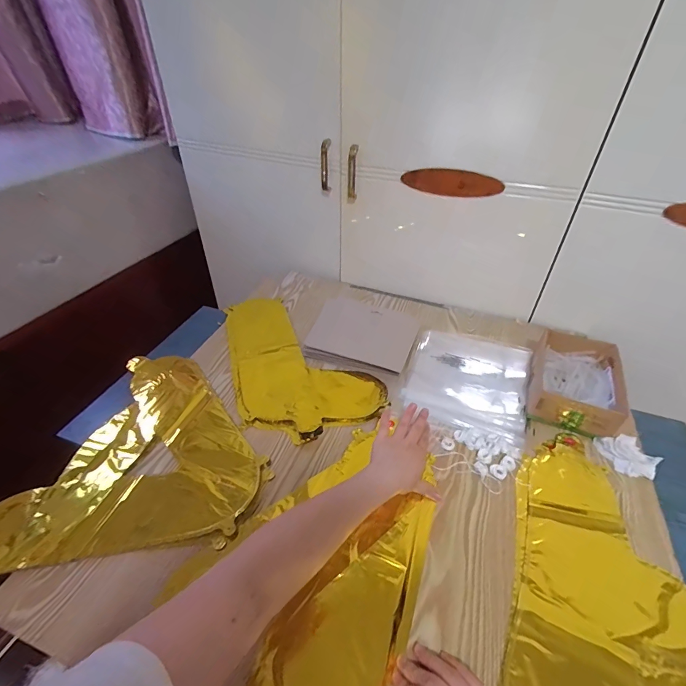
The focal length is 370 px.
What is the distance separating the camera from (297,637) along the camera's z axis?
0.407m

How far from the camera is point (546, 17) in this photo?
551 millimetres

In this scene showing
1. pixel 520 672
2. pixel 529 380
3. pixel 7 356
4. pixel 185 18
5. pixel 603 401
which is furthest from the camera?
pixel 185 18

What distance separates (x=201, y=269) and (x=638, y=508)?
1170 millimetres

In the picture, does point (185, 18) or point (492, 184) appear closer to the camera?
point (492, 184)

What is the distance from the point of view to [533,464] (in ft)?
1.862

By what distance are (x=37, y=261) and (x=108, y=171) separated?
0.297m

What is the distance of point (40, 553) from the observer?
46.2 cm

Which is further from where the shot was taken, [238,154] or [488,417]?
[238,154]

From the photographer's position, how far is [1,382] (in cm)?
86.4

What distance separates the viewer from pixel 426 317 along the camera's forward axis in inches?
33.81

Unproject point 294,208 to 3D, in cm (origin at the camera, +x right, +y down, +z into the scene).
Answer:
(-17.5, -48.8, 135.6)

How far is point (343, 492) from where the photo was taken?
16.50 inches

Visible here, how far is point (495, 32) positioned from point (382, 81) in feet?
0.655

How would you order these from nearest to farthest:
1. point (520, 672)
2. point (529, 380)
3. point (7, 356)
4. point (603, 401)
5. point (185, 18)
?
1. point (520, 672)
2. point (603, 401)
3. point (529, 380)
4. point (7, 356)
5. point (185, 18)

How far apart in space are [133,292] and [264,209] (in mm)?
512

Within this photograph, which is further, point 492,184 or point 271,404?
point 492,184

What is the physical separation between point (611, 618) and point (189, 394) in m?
0.660

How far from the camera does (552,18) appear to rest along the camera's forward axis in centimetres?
54.9

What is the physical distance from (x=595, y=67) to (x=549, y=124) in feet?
0.291

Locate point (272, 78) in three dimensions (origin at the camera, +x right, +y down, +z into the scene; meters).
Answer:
(-0.215, -0.800, 1.128)

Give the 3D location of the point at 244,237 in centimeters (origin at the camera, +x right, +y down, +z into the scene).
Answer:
(-33.7, -36.0, 127.3)

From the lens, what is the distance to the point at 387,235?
874 mm
